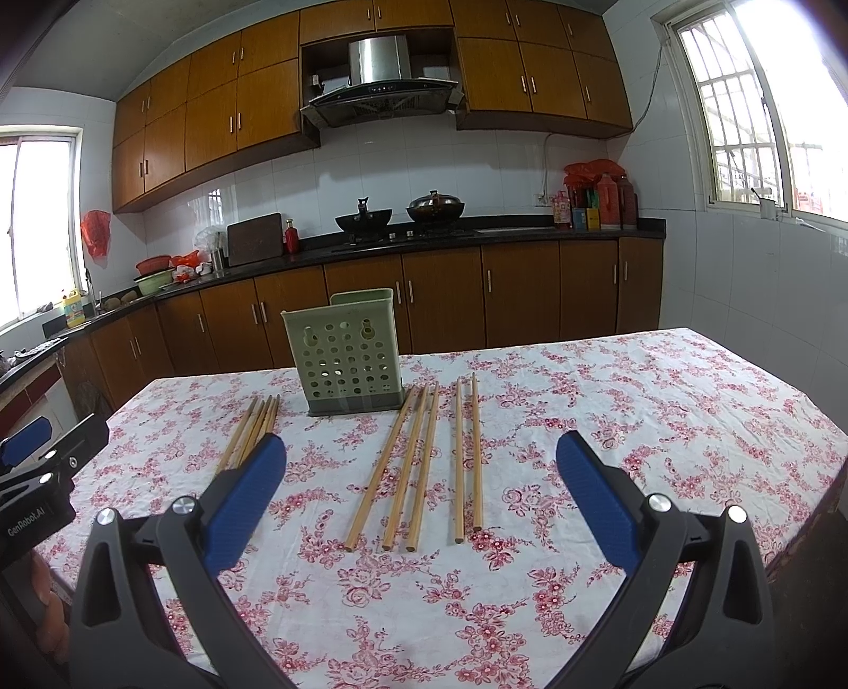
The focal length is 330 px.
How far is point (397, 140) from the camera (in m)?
1.70
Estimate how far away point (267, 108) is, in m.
1.26
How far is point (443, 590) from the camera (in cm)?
16.9
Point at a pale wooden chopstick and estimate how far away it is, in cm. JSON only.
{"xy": [390, 532], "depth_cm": 21.9}
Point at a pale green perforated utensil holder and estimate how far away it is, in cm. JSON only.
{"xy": [343, 343], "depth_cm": 35.9}
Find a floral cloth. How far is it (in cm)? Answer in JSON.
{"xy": [496, 608], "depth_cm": 15.1}
